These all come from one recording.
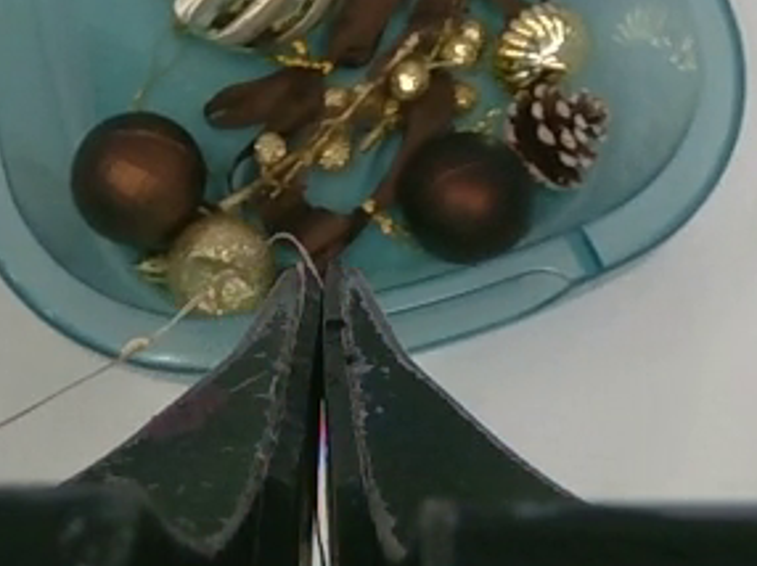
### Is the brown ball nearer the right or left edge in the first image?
left

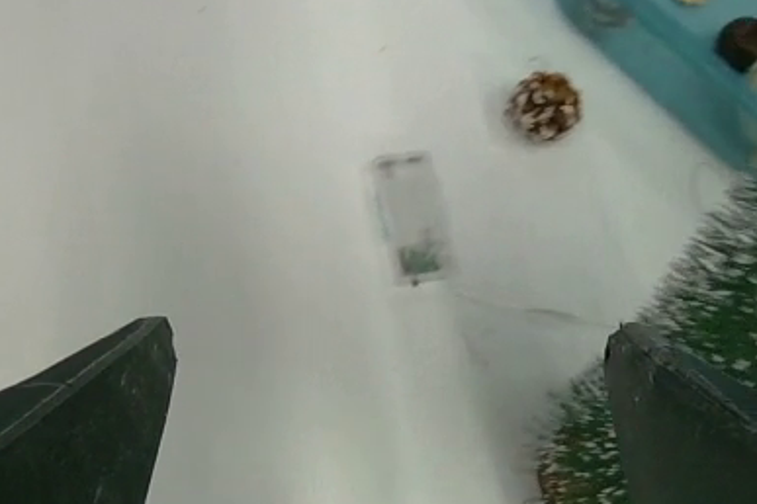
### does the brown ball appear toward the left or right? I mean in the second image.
right

